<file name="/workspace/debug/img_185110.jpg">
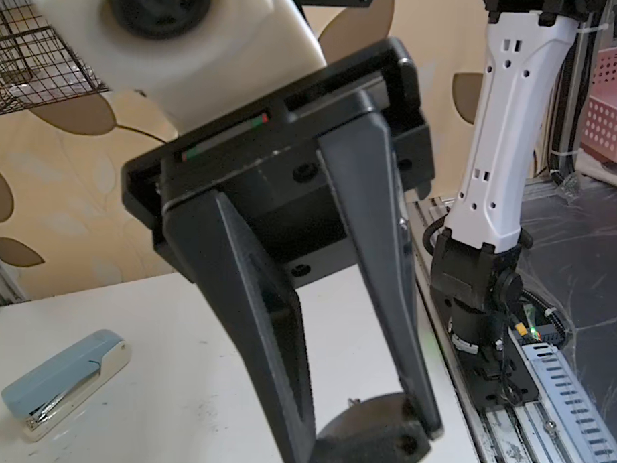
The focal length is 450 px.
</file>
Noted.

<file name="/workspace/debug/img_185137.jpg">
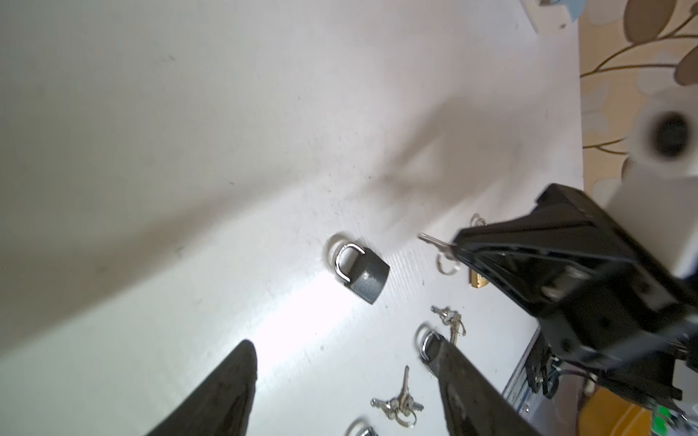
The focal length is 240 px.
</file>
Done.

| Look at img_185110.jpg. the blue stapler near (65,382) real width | 6.6 centimetres |
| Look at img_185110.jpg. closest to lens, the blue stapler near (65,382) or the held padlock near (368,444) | the held padlock |
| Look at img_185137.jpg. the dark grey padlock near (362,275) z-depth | 17.5 centimetres |
